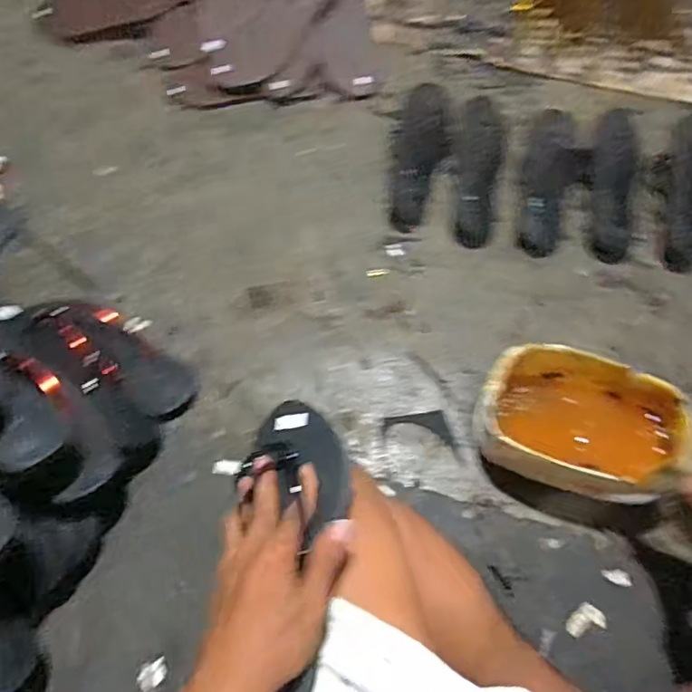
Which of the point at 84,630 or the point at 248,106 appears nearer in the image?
the point at 84,630

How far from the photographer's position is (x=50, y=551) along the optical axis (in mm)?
561

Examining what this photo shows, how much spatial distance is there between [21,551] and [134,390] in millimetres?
200

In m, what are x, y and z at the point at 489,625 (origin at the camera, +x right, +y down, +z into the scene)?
(0.122, 0.238, 0.497)

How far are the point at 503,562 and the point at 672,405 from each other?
229 millimetres

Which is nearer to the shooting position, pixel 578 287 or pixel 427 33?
pixel 578 287

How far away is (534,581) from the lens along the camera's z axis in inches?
22.95

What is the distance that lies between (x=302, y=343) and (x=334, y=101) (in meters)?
0.410

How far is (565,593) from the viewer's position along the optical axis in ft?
1.897

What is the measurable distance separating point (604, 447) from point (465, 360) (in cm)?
18.3

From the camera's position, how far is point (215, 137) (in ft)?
2.918

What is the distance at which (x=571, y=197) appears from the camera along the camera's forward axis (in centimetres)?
78.9

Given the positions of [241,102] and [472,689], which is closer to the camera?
[472,689]

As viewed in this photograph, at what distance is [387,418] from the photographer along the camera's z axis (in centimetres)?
67.4

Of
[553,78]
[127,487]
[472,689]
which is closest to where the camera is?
[472,689]

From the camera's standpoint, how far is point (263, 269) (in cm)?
77.9

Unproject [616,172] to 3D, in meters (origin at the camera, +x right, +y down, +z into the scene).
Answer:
(0.364, -0.233, 0.786)

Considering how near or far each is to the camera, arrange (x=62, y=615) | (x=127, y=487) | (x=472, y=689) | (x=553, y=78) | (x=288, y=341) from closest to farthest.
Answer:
(x=472, y=689) → (x=62, y=615) → (x=127, y=487) → (x=288, y=341) → (x=553, y=78)

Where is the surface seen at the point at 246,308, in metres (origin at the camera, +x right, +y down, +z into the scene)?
(-0.127, -0.048, 0.748)

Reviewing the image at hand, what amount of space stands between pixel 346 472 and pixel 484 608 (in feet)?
0.550

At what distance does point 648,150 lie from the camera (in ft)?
2.597

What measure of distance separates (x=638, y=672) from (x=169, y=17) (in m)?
1.085

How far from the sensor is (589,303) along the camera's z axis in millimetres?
732
